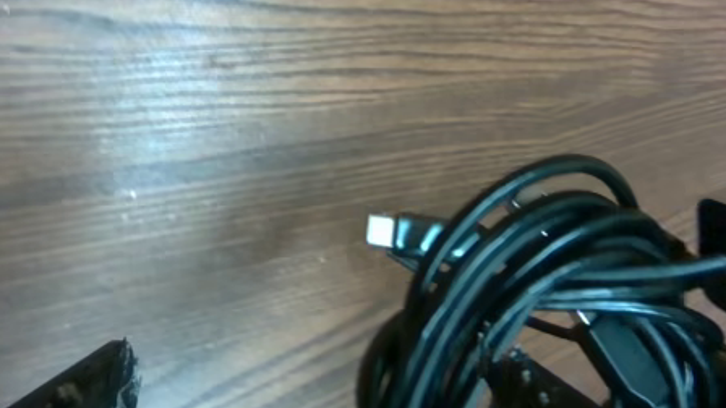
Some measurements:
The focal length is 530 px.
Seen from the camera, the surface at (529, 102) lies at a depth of 331 millimetres.
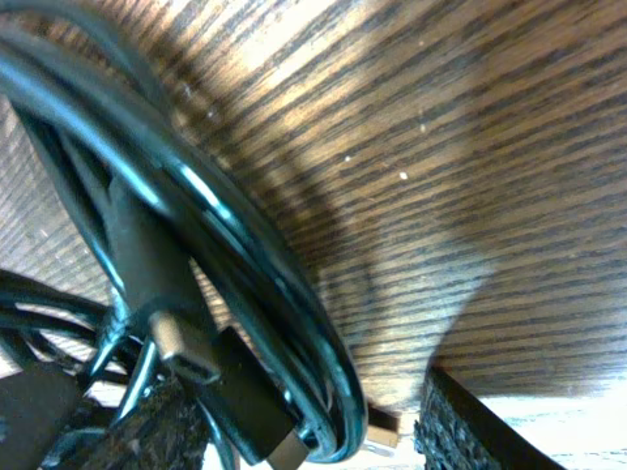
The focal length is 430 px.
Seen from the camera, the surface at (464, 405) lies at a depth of 73 millimetres.
